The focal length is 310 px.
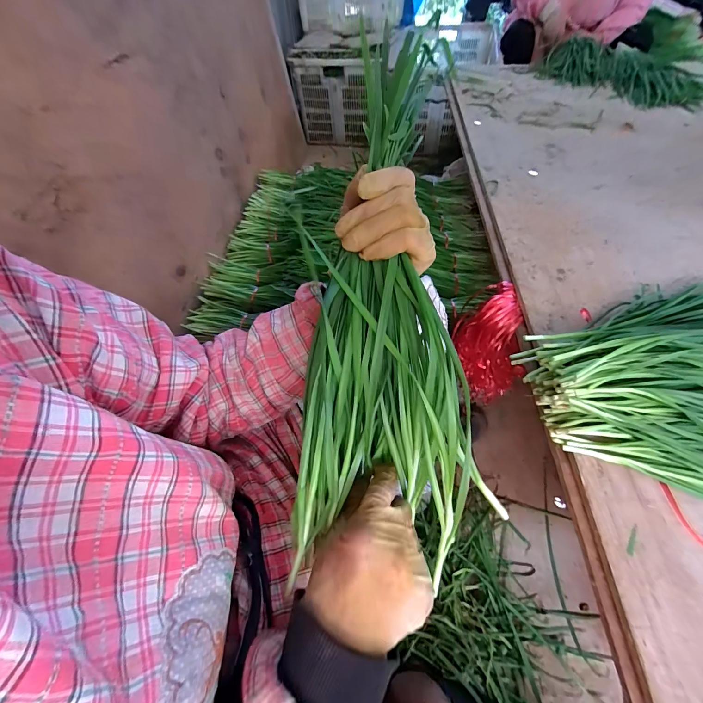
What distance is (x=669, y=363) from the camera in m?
0.357

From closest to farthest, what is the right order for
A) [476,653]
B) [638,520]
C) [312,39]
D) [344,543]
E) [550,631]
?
[344,543] < [638,520] < [476,653] < [550,631] < [312,39]

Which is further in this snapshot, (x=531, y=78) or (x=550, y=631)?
(x=531, y=78)

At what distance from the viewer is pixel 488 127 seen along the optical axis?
34.42 inches

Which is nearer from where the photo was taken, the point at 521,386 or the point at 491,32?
the point at 521,386

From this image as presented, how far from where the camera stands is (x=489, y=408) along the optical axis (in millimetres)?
863

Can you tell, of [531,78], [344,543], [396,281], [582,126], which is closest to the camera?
[344,543]

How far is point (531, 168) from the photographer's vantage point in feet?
2.459

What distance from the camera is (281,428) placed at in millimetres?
382

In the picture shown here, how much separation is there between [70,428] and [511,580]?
2.521 feet

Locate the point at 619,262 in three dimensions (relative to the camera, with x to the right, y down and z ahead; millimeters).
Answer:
(466, -155, 542)

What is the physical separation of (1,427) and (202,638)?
0.162 meters

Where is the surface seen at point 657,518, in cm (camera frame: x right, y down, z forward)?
(32.9, 17.9, 33.5)

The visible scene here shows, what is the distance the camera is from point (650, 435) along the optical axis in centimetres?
36.2

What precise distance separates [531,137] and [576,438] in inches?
32.75

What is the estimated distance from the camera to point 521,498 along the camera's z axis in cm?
69.4

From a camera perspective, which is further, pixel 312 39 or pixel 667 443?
pixel 312 39

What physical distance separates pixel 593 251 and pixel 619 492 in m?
0.423

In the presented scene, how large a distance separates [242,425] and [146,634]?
170 mm

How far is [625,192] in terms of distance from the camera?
2.225 ft

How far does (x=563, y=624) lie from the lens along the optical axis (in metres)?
0.580

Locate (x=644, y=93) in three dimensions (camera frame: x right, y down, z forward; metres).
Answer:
(0.864, -0.760, 0.919)

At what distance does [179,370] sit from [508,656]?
28.17 inches
